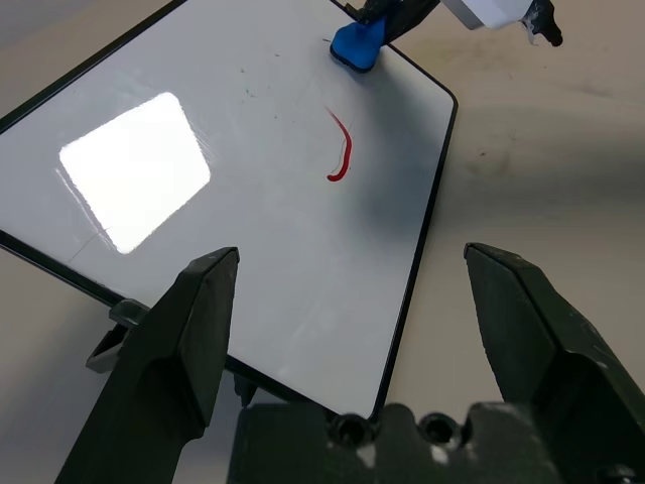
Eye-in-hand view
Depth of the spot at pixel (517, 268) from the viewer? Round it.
Maybe 10 centimetres.
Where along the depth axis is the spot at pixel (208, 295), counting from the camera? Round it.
9 centimetres.
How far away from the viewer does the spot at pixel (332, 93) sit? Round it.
It's 27 centimetres away.
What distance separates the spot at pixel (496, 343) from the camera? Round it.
I'd estimate 11 centimetres.
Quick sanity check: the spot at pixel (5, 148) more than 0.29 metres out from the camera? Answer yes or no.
No
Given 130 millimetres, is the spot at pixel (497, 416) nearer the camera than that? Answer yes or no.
Yes
